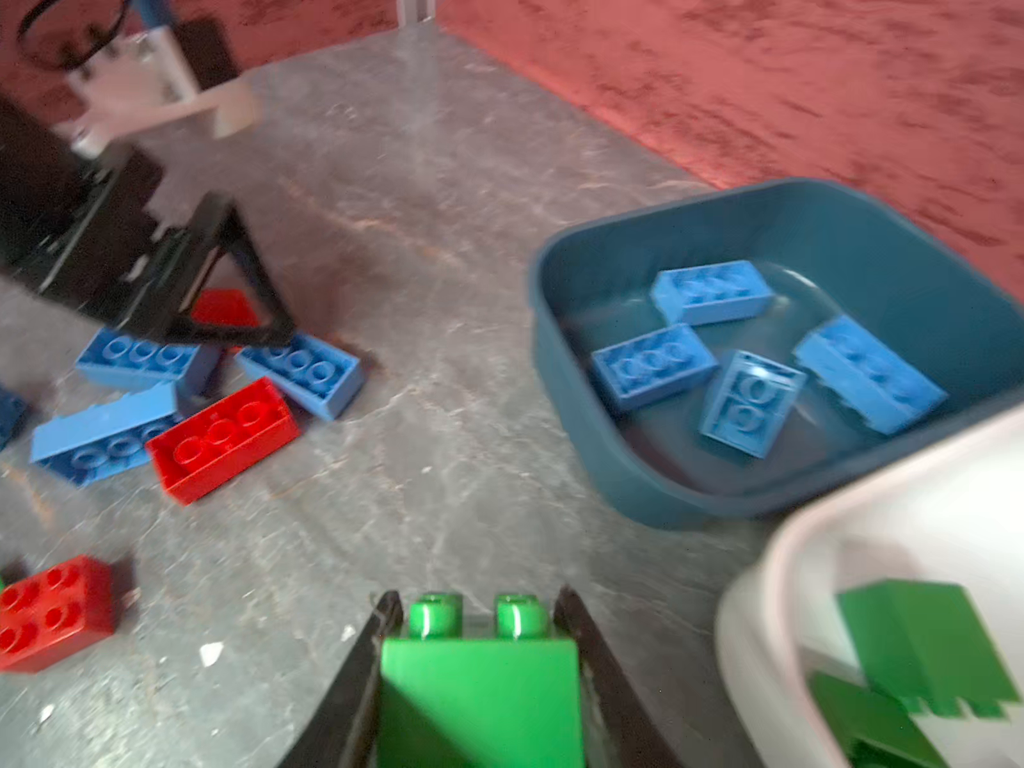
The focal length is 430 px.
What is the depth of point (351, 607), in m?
0.201
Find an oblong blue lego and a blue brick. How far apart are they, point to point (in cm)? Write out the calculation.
Oblong blue lego: pixel (658, 363), depth ~ 25.4 cm
Blue brick: pixel (859, 369), depth ~ 25.4 cm
Gap across the image ~ 11.8 cm
Depth gap = 25.4 - 25.4 = 0.0 cm
Distance = sqrt(gap across the image**2 + depth gap**2) = sqrt(11.8**2 + 0.0**2) = 11.8 cm
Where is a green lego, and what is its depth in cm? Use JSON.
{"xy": [927, 654], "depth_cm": 16.5}
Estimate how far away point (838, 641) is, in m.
0.194
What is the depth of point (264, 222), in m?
0.351
